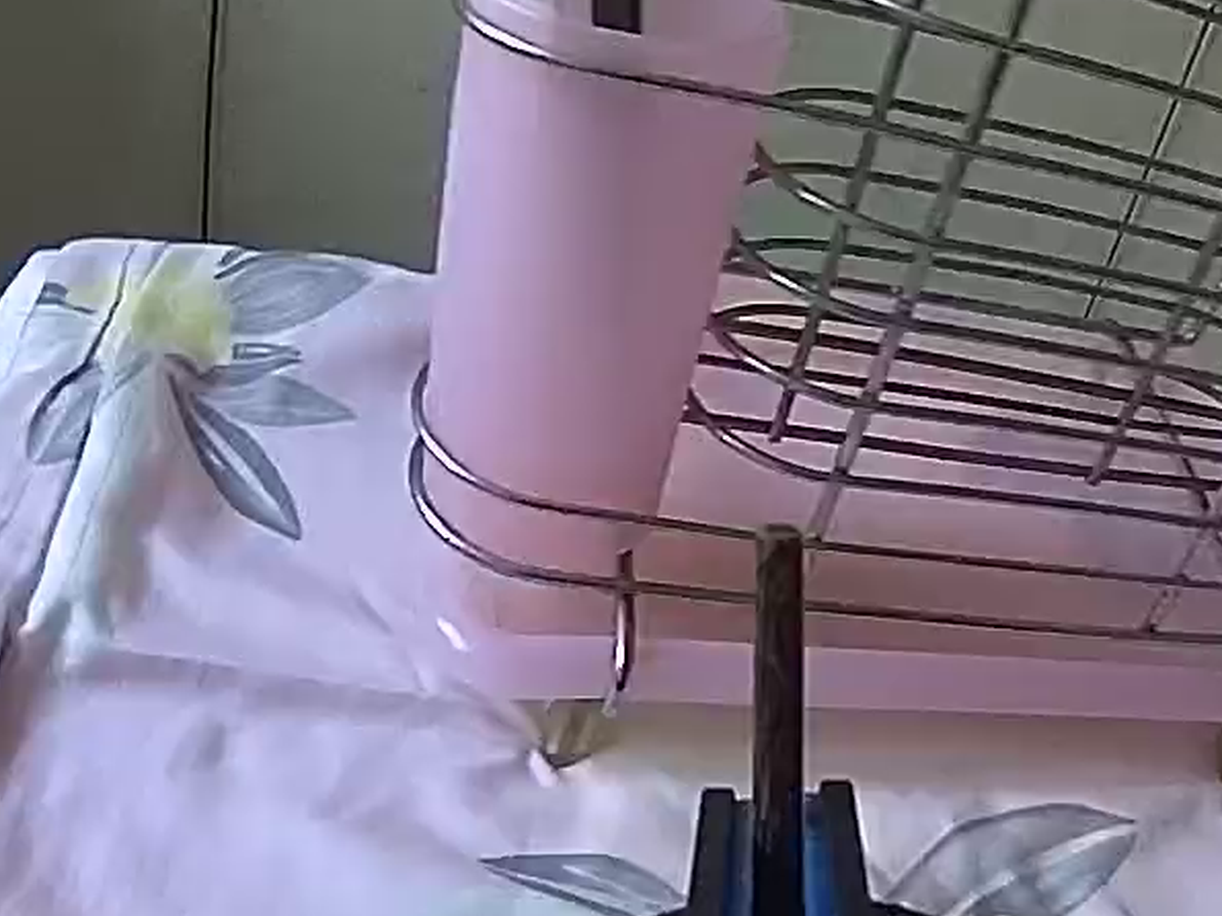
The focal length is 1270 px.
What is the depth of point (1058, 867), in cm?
29.0
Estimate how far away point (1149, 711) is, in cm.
32.0
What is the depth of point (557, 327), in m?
0.25
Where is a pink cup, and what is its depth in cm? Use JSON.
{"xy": [588, 189], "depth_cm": 22.4}
